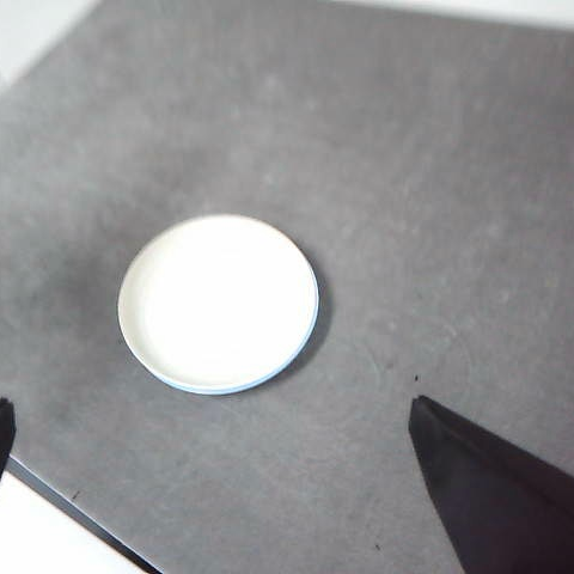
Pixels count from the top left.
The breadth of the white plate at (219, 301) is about 20.0 centimetres.
